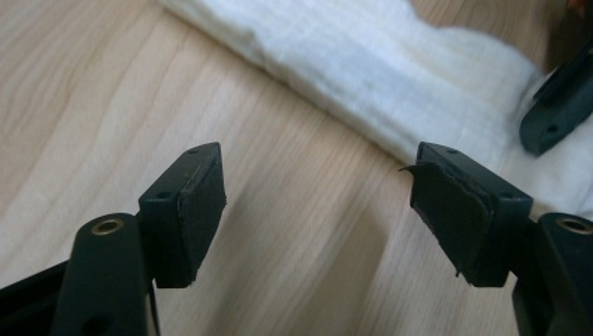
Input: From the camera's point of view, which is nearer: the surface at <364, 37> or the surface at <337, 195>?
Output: surface at <337, 195>
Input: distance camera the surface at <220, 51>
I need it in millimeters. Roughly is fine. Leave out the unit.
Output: 138
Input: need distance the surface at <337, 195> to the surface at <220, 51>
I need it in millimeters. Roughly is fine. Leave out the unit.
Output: 84
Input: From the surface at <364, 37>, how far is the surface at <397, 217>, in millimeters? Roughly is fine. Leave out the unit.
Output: 88
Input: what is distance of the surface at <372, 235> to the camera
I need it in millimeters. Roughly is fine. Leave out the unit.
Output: 116
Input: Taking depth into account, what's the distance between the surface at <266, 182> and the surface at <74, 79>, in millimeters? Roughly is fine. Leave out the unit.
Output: 93
